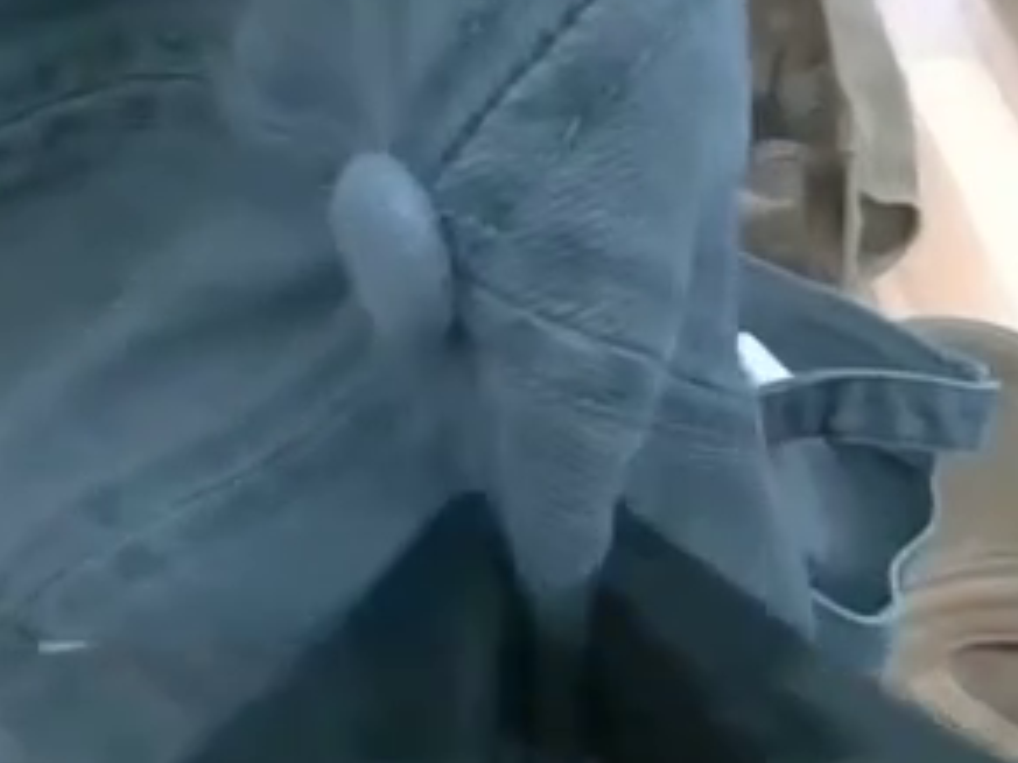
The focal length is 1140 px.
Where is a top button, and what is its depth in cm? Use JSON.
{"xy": [386, 239], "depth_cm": 9.0}
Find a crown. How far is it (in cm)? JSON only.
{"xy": [257, 274], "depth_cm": 11.3}
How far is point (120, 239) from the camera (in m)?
0.130
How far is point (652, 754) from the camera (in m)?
0.080
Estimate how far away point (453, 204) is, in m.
0.090
